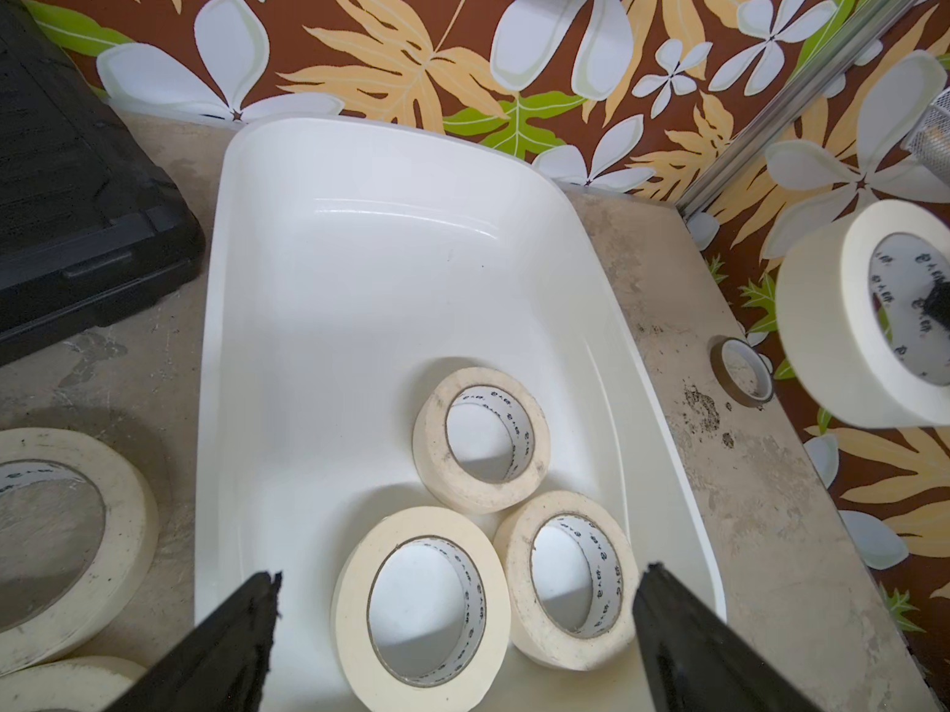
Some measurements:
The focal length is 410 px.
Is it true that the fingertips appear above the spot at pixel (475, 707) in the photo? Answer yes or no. Yes
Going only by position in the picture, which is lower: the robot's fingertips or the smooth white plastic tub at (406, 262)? The robot's fingertips
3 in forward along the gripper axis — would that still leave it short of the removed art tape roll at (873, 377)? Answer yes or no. Yes
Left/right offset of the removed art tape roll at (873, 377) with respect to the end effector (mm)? Right: 201 mm
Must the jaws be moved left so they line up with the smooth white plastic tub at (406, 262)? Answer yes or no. Yes
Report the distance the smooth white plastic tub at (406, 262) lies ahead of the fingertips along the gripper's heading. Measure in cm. 36.8 cm
